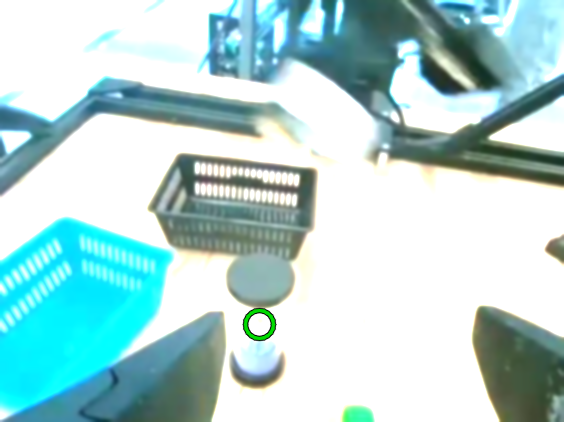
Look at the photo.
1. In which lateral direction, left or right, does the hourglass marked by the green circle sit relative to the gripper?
left
